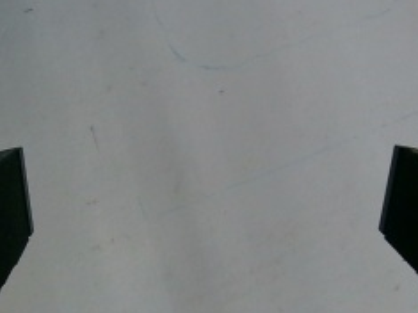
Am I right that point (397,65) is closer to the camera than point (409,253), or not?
Nope.
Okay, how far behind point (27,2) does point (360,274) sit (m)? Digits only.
0.039
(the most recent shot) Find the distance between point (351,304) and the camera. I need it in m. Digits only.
0.263
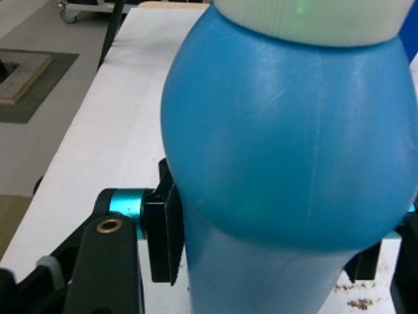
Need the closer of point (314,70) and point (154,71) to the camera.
point (314,70)
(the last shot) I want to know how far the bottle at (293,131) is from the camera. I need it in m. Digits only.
0.050
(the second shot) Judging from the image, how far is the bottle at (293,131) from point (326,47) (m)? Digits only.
0.015
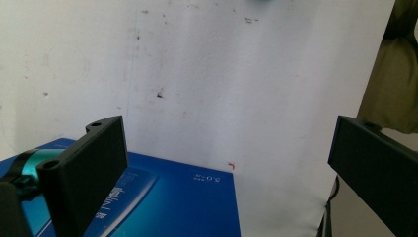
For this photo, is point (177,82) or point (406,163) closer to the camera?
point (406,163)
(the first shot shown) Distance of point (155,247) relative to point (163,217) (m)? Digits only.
0.019
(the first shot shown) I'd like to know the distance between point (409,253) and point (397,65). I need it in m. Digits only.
0.212
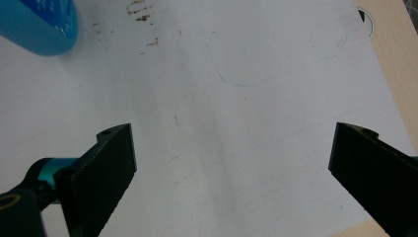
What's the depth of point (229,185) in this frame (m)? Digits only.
0.243
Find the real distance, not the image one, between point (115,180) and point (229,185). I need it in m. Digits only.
0.180
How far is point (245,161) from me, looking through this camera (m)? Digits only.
0.247
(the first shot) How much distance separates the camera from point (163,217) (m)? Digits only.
0.240
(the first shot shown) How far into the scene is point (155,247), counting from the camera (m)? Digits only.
0.239
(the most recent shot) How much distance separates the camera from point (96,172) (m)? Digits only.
0.069
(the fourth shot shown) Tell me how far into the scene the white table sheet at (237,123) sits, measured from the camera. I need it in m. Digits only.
0.250
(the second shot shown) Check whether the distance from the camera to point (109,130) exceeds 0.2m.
Yep.
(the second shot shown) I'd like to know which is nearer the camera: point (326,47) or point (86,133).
point (326,47)
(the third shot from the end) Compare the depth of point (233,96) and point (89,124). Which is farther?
point (89,124)
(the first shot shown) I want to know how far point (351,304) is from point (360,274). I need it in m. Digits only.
0.020
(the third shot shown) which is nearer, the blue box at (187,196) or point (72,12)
blue box at (187,196)
